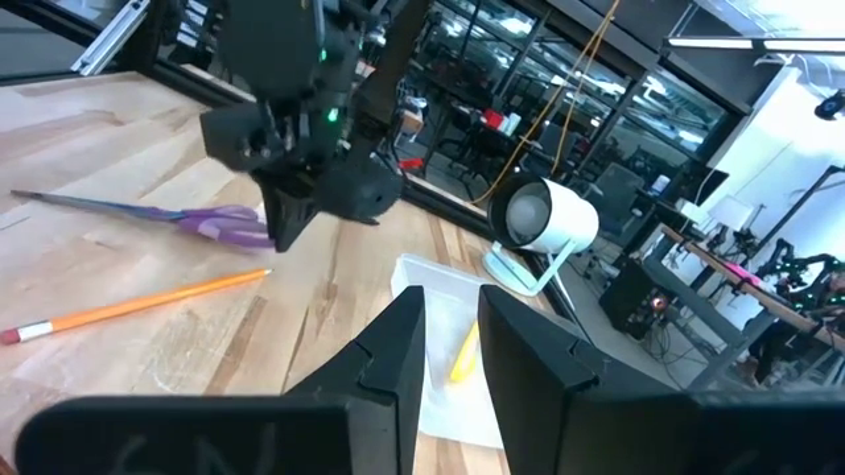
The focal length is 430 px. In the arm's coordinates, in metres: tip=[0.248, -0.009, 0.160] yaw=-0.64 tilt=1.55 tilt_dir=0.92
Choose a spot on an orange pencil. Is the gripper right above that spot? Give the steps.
Orange pencil: at (33, 330)
Where the gripper would land: below the image
Offset right in the image ≈ -0.171 m
Offset up in the image ≈ 0.104 m
Image right, in the arm's axes = (cos(yaw), sin(yaw)) = (cos(-0.64), sin(-0.64)) = (0.802, -0.597)
Image up, in the arm's axes = (-sin(yaw), cos(yaw)) = (0.597, 0.802)
Move = offset right × image right + offset up × image up = -0.171 × (0.802, -0.597) + 0.104 × (0.597, 0.802) = (-0.075, 0.185) m
Goal = tip + move = (0.248, -0.009) + (-0.075, 0.185) = (0.173, 0.176) m
Length of the move = √((-0.075)² + 0.185²) = 0.200 m
Lined up (within 0.02 m)? 0.200 ≥ 0.02, so no
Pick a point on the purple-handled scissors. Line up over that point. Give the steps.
Purple-handled scissors: at (230, 224)
Where the gripper would land: below the image
Offset right in the image ≈ -0.139 m
Offset up in the image ≈ 0.285 m
Image right, in the arm's axes = (cos(yaw), sin(yaw)) = (cos(-0.64), sin(-0.64)) = (0.802, -0.597)
Image up, in the arm's axes = (-sin(yaw), cos(yaw)) = (0.597, 0.802)
Move = offset right × image right + offset up × image up = -0.139 × (0.802, -0.597) + 0.285 × (0.597, 0.802) = (0.059, 0.312) m
Goal = tip + move = (0.248, -0.009) + (0.059, 0.312) = (0.307, 0.303) m
Length of the move = √(0.059² + 0.312²) = 0.318 m
Lined up before moving (within 0.02 m)? 0.318 ≥ 0.02, so no
